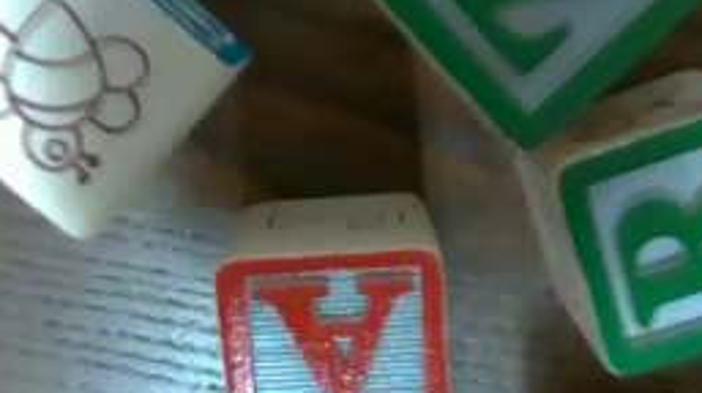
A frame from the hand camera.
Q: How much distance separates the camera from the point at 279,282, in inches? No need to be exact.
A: 4
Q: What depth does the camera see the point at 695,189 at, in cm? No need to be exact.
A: 11
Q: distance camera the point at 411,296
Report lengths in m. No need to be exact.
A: 0.11
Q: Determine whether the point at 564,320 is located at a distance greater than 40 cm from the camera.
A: No.
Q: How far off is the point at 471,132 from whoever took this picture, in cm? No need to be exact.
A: 14
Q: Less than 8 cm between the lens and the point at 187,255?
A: No.
